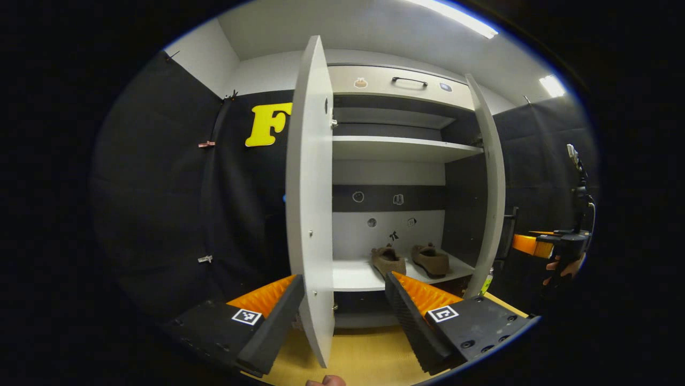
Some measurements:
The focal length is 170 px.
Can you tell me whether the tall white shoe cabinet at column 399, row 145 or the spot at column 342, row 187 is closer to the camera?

The tall white shoe cabinet at column 399, row 145

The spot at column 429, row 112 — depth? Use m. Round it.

0.47 metres

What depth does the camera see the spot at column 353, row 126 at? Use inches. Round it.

26 inches

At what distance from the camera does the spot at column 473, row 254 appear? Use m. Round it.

0.41 metres

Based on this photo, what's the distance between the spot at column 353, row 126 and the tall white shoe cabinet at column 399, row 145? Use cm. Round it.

31 centimetres

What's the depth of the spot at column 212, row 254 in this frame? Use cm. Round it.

72 centimetres

